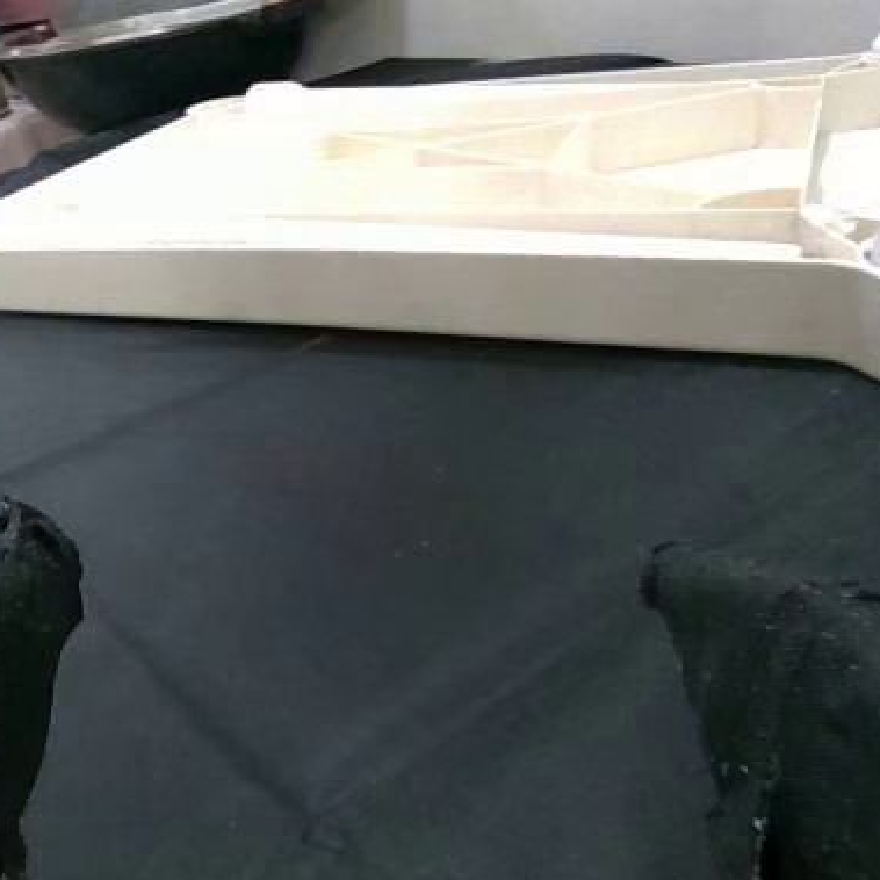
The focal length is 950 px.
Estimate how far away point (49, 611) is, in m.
0.095
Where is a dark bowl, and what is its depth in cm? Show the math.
Location: (103, 84)
Opposite edges: (19, 88), (298, 54)
Apparent size = sqrt((298 - 19)^2 + (88 - 54)^2) = 281 px
Physical size ≈ 26.6 cm
Distance from the camera = focal length * physical size / apparent size = 950 * 26.6 / 281 = 89.9 cm
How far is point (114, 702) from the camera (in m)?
0.223
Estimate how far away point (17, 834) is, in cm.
8.3
